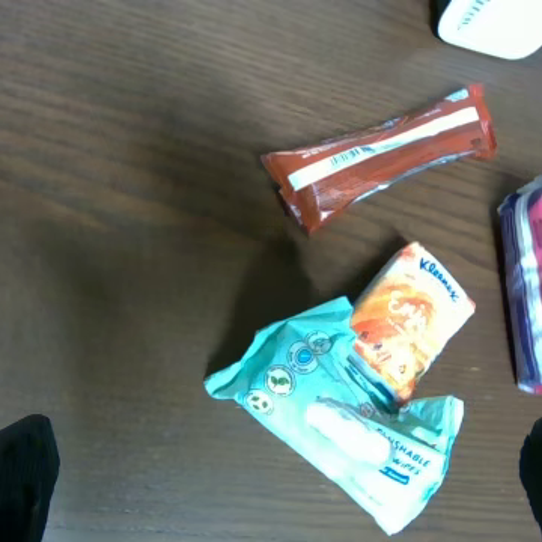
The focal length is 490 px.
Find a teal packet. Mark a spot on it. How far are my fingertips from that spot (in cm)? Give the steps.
Where the fingertips would meet: pixel (282, 445), depth ~ 9.5 cm
Teal packet: pixel (378, 450), depth ~ 21.2 cm
Forward = object depth - fingertip depth = 21.2 - 9.5 = 11.7 cm
Right of the fingertips ~ 4.0 cm
Down from the fingertips ~ 4.4 cm
Total distance = sqrt(forward**2 + right**2 + down**2) = sqrt(11.7**2 + 4.0**2 + 4.4**2) = 13.1 cm
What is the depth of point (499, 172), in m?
0.339
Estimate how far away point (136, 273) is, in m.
0.244
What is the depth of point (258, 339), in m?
0.220
